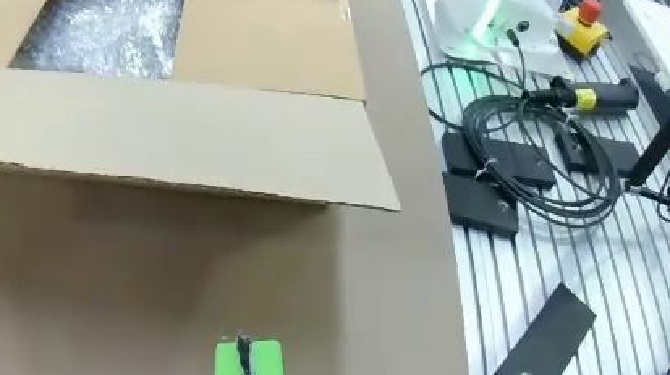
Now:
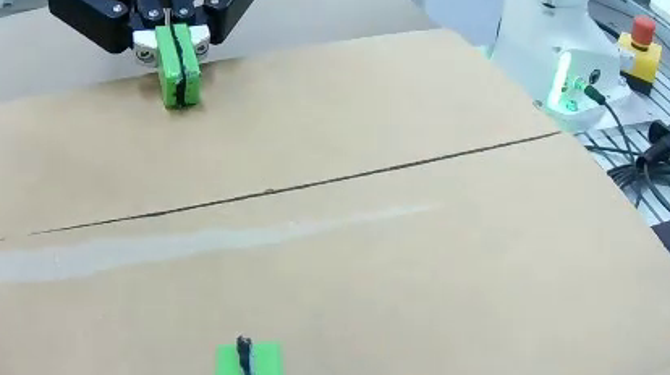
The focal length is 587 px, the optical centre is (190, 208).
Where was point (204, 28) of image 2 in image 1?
out of view
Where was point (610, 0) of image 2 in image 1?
hidden
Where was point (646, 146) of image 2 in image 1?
[547, 93]
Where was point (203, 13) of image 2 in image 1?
out of view
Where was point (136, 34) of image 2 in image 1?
out of view
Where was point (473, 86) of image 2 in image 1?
out of view
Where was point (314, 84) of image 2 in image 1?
out of view
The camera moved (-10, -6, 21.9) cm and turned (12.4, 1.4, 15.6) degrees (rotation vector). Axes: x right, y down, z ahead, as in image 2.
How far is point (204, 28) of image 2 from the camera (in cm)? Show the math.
Match in image 1: out of view, so can't triangulate
Depth by eye ≈ 29.3 cm
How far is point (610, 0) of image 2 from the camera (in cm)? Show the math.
Match in image 1: hidden, so can't triangulate
Depth by eye ≈ 265.2 cm
